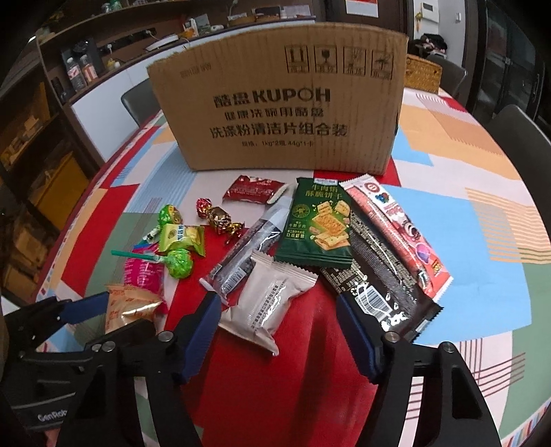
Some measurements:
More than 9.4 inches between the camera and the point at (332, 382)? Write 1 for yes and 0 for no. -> 0
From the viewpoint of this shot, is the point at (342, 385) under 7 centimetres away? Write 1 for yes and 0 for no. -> 0
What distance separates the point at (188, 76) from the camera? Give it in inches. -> 5.3
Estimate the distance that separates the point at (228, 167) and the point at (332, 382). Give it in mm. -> 234
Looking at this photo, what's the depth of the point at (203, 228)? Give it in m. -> 0.191
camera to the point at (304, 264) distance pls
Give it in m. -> 0.144
